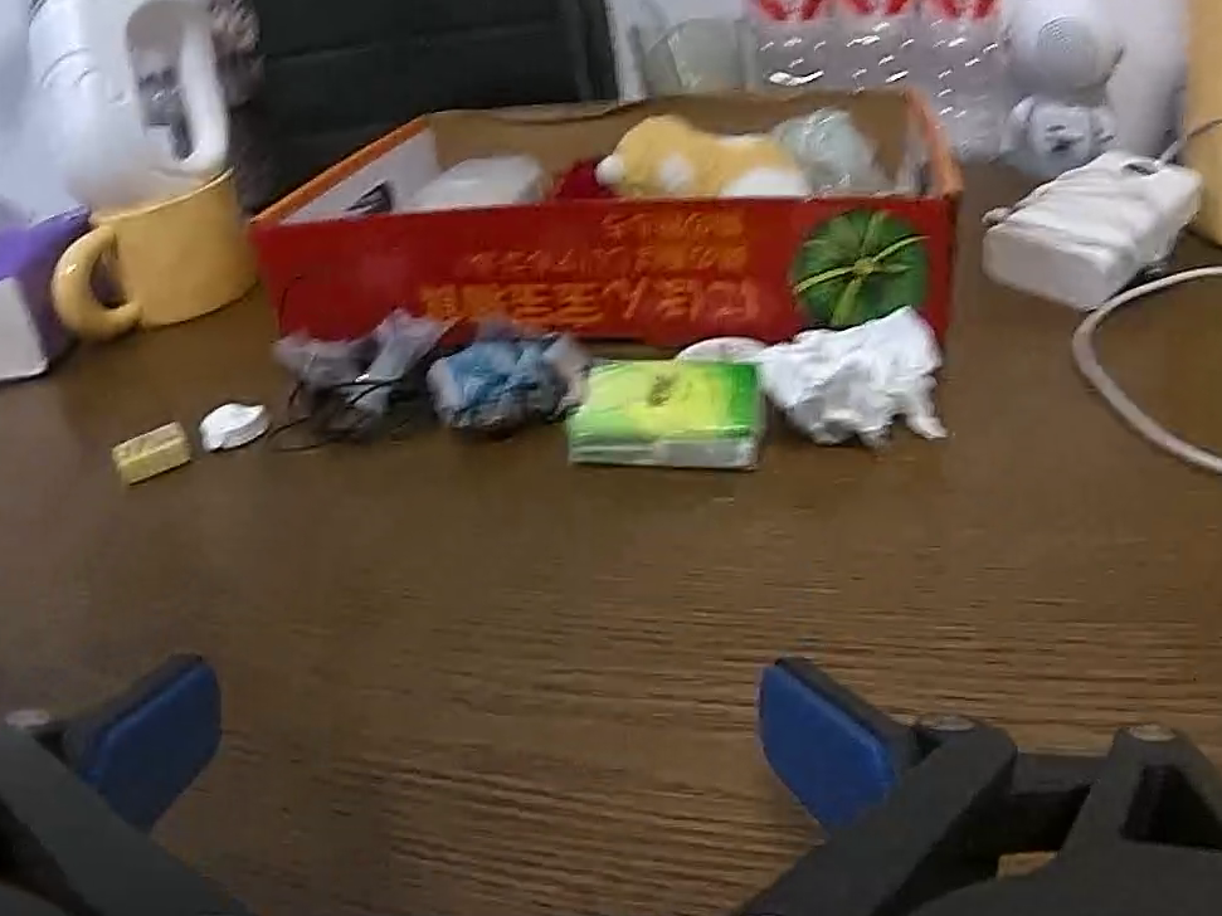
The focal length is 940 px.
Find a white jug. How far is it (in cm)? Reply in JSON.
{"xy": [122, 71], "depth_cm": 48.7}
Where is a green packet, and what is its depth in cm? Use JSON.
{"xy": [668, 415], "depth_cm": 32.0}
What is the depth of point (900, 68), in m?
0.573
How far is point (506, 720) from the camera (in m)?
0.240
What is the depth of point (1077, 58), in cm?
49.7
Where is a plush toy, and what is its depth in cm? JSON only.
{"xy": [700, 157], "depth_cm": 45.7}
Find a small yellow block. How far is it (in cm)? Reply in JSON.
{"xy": [147, 451], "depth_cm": 38.6}
